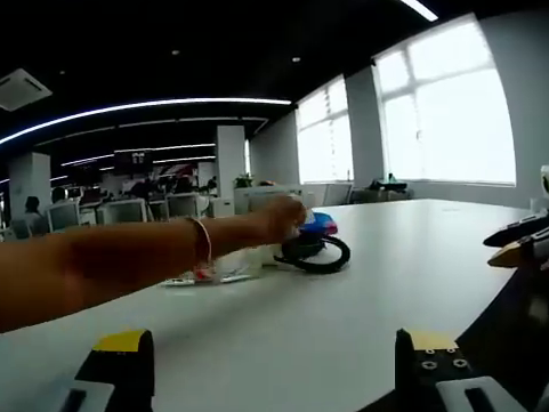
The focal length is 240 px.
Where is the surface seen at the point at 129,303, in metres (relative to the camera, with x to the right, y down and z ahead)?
(-0.212, 0.137, 0.285)

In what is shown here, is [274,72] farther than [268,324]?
Yes

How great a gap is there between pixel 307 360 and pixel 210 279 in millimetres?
234

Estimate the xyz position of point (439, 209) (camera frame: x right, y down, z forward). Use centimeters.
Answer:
(88.7, 0.5, 108.0)

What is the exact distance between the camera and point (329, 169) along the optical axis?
4.177 m

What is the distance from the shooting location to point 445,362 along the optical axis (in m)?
0.058

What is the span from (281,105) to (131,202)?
4.043 meters

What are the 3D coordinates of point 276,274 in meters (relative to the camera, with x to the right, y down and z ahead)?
(0.003, 0.115, 0.396)

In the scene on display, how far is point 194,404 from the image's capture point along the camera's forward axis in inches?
4.80

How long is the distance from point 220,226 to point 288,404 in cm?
21.4

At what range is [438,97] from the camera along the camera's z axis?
6.550 feet

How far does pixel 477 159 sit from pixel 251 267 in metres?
2.401

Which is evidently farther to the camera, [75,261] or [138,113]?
[138,113]

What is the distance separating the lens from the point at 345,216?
1.034m

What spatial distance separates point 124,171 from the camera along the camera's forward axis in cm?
411.9

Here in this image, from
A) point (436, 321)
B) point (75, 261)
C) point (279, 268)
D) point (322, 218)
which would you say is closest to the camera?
point (75, 261)

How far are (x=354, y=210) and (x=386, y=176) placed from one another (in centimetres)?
199.5

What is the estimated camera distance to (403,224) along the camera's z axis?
75.4 centimetres

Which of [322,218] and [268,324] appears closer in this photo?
[268,324]

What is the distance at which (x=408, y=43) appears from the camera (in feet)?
7.255

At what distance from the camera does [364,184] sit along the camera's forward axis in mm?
3276

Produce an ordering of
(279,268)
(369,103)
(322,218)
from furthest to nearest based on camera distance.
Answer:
(369,103), (322,218), (279,268)

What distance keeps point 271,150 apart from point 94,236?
5.945 meters
